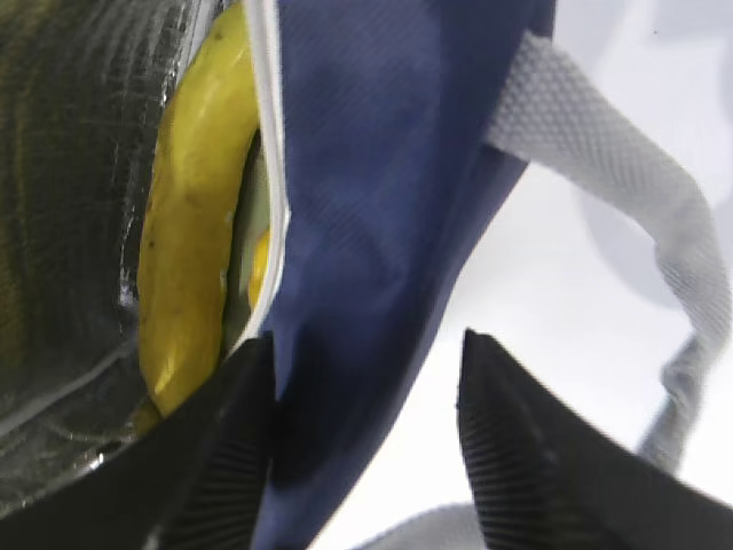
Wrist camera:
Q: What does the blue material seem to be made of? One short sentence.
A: It seems to be made of a textured fabric.
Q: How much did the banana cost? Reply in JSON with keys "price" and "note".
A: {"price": null, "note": "The price can't be told from the photo."}
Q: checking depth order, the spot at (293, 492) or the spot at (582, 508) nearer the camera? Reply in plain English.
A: The spot at (582, 508) is nearer.
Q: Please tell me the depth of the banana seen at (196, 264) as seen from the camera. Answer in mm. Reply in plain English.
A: The camera is 247 mm from the banana seen at (196, 264).
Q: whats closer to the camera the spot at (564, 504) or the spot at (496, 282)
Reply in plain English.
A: The spot at (564, 504), by the look of it.
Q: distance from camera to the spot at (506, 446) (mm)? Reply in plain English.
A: 88 mm, roughly.
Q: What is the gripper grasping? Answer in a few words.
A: Nothing, its fingers are apart.
